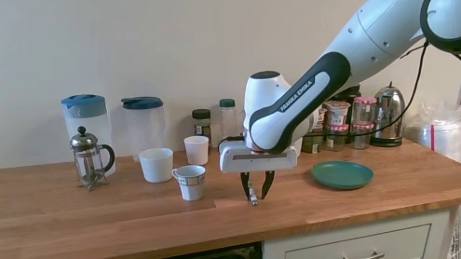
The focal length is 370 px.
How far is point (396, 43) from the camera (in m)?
0.59
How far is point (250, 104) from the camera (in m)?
0.83
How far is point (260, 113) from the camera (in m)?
0.74
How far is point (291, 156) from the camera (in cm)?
94.0
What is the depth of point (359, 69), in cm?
63.1
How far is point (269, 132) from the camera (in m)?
0.73
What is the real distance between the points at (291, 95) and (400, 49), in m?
0.20
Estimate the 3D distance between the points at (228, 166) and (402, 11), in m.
0.52
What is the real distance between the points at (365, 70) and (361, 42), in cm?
4.7
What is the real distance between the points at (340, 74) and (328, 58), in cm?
3.5
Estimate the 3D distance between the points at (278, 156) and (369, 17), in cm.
41.8
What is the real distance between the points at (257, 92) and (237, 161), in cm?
19.1
